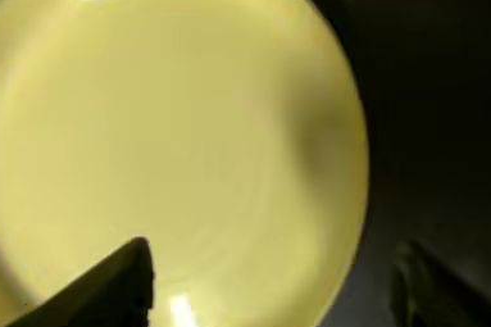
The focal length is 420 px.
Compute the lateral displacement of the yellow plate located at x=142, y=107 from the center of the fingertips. Around 5.3cm to the left.
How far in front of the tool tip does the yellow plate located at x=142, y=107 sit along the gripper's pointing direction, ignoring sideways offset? Something like 8.7cm.
